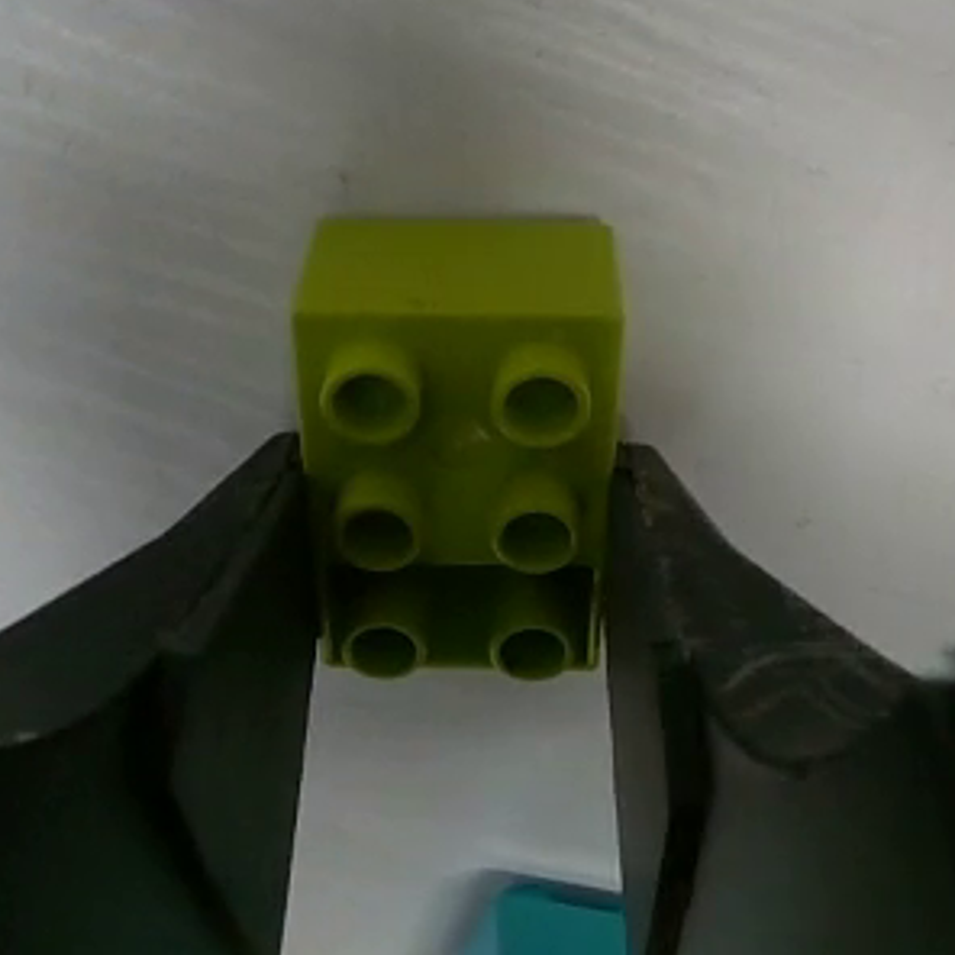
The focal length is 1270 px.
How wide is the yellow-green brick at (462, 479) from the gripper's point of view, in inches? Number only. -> 1.3
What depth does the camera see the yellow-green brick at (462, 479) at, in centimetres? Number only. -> 13.1
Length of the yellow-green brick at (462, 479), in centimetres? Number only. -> 5.1
